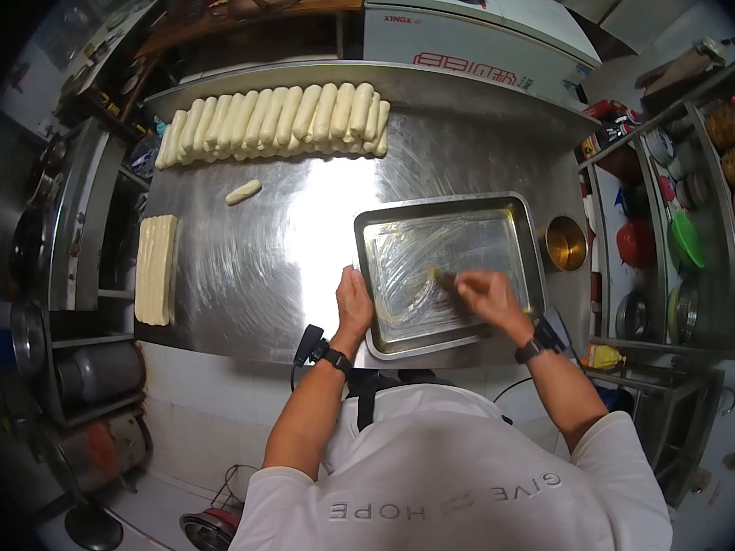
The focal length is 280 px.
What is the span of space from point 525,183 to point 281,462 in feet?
2.471

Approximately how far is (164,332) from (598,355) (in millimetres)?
2426

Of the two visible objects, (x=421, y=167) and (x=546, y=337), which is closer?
(x=546, y=337)

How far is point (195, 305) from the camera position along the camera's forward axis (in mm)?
550

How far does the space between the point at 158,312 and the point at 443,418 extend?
2.085 feet

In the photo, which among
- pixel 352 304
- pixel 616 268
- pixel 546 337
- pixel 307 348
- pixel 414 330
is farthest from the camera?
pixel 616 268

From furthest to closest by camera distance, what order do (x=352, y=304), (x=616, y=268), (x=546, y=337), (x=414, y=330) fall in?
(x=616, y=268)
(x=414, y=330)
(x=352, y=304)
(x=546, y=337)

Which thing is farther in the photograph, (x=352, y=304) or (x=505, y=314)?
(x=352, y=304)

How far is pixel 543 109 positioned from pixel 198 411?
1.898 meters

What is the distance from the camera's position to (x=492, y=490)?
0.592ft

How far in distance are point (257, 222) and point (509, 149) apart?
0.624m

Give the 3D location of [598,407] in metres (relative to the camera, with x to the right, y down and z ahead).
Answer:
(0.313, 0.181, 0.256)

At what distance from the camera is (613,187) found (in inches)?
48.22

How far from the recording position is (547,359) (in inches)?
13.33

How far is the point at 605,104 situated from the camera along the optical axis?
1216 millimetres

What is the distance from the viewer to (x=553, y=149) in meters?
0.578

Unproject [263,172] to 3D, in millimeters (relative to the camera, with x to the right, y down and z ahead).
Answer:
(-241, -234, 587)

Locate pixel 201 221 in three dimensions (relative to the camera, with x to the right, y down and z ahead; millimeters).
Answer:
(-393, -128, 574)

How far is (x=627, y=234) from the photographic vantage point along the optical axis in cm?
116.6

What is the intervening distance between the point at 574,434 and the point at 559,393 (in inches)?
2.67

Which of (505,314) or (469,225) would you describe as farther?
(469,225)

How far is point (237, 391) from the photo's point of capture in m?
1.193

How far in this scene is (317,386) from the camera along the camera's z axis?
1.285ft
